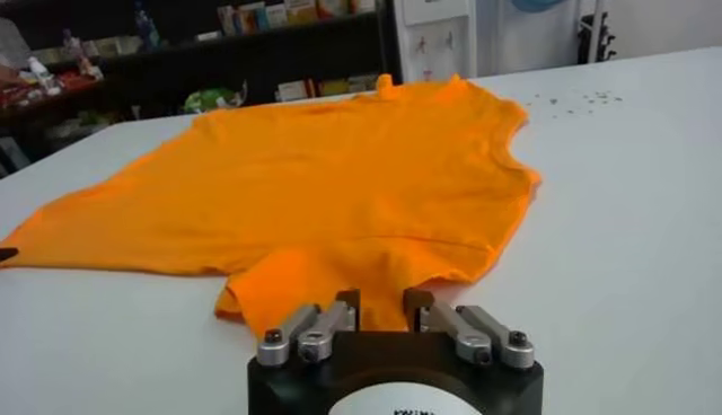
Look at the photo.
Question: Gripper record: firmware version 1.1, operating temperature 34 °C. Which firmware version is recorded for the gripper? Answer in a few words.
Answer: Version 1.1

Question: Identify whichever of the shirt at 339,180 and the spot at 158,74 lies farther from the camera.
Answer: The spot at 158,74.

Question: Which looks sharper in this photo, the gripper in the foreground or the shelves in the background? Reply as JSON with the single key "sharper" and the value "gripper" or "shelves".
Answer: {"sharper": "gripper"}

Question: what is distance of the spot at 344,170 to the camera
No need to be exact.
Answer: Approximately 42 centimetres.

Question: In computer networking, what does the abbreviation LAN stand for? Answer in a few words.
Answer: Local area network

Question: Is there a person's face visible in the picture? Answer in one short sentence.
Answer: No, there is no face visible.

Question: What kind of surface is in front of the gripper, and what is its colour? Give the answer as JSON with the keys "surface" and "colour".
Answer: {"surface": "table", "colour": "white"}

